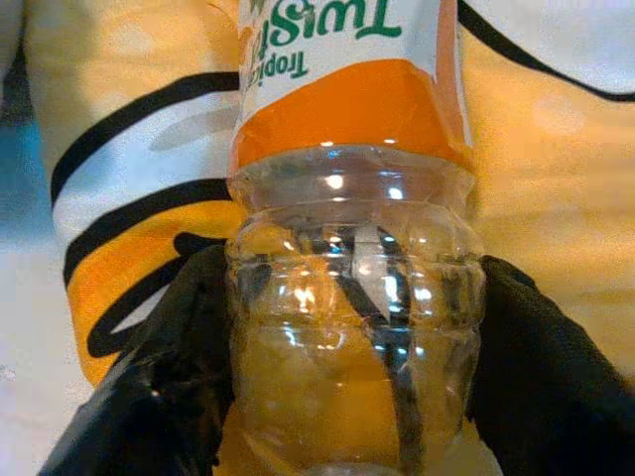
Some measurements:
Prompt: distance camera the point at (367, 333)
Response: 6.7 cm.

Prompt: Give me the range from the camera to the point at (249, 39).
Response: 8.8 cm.

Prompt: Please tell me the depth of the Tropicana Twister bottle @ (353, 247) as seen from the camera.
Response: 6.9 cm.

